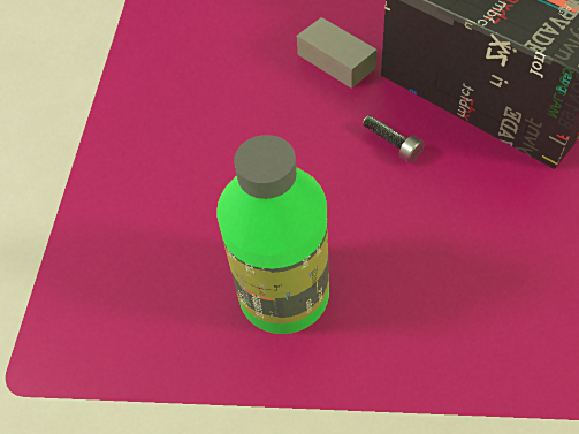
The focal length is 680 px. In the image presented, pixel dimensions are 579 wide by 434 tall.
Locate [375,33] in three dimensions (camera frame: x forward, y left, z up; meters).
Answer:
(0.577, -0.074, 0.157)

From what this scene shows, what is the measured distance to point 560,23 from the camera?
0.438m

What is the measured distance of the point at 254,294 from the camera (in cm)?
39.3

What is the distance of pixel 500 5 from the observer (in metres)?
0.452

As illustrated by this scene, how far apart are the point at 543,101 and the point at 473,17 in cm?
7.3

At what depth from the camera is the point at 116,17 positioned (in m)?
0.610

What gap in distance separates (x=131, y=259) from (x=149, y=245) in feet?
0.049

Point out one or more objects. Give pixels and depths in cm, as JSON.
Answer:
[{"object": "bolt", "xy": [396, 139], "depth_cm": 49.4}, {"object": "block", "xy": [336, 52], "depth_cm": 53.8}, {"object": "bottle", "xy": [275, 237], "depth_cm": 34.6}, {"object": "box", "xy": [502, 48], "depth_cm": 44.2}]

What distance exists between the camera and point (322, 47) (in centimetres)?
54.2

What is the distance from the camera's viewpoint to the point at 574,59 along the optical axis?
0.420 metres

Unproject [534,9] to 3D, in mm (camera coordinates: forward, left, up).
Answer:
(447, -164, 138)

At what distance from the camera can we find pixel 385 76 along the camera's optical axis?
0.546 meters

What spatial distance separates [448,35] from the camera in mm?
467

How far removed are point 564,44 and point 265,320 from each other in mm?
257
